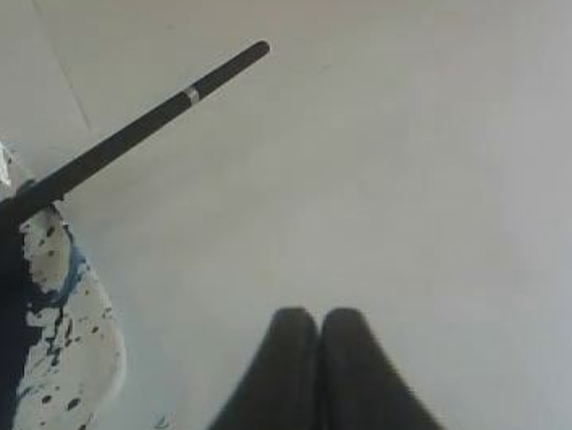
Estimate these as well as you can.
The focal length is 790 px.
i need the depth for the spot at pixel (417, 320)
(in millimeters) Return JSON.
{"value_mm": 335}
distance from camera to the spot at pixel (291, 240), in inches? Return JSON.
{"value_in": 14.8}
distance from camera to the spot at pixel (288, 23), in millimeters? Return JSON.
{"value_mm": 551}
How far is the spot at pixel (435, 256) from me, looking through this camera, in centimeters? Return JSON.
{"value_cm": 36.5}
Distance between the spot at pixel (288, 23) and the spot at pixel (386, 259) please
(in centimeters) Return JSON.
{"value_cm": 24.7}
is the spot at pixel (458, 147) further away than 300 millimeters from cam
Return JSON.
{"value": true}
